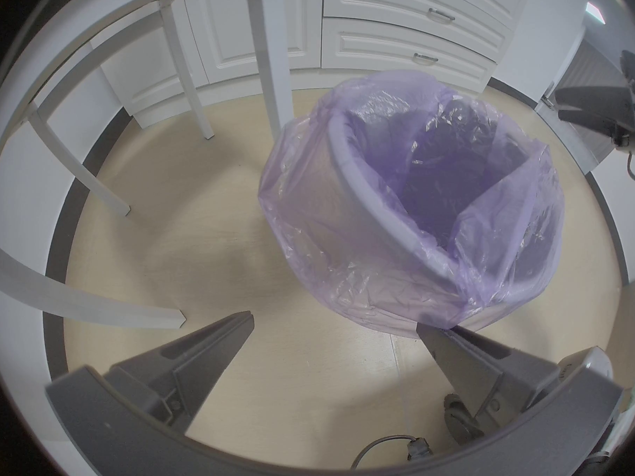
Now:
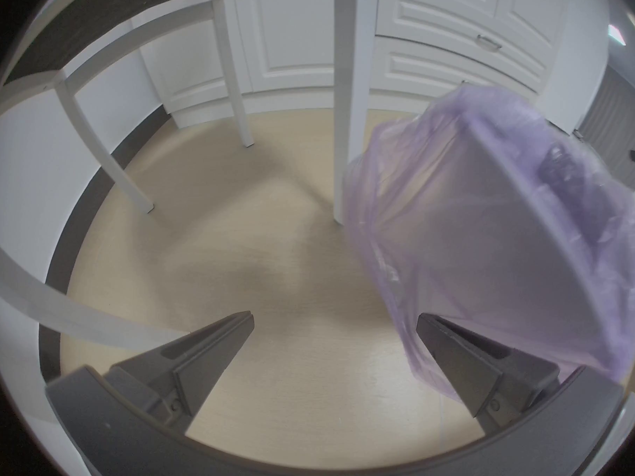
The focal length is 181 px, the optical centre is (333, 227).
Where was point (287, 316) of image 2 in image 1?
[256, 282]
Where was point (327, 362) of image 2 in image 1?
[292, 315]
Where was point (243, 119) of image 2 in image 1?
[200, 114]
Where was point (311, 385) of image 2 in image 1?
[282, 336]
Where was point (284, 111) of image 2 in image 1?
[241, 99]
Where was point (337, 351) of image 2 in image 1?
[299, 305]
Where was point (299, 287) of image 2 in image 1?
[263, 257]
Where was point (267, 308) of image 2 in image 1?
[239, 278]
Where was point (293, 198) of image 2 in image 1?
[252, 181]
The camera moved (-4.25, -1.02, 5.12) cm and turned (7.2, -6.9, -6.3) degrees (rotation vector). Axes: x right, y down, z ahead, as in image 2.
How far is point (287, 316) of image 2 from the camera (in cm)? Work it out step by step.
Match in image 1: (256, 282)
Lens distortion: too large to triangulate
Estimated depth ~ 23.8 cm
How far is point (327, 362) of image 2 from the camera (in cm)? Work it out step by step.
Match in image 1: (292, 315)
Lens distortion: too large to triangulate
Estimated depth ~ 20.4 cm
